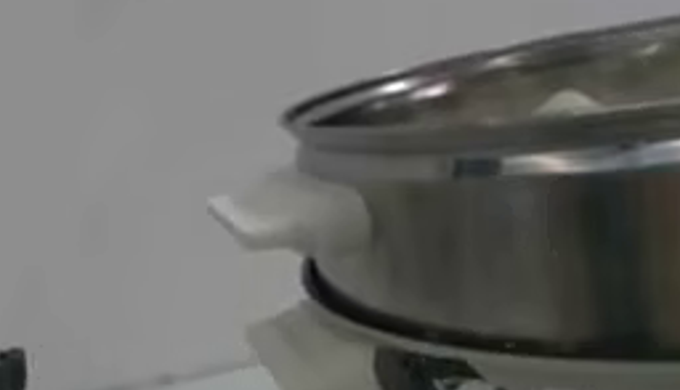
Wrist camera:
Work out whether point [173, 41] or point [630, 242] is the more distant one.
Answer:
point [173, 41]
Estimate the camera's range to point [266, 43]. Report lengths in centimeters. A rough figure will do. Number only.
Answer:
67
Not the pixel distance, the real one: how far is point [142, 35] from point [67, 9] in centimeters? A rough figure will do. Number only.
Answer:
6
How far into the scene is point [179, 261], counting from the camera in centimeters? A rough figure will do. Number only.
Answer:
68
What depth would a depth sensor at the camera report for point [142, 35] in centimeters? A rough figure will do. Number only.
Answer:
64
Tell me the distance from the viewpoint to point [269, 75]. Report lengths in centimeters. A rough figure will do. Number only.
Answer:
68
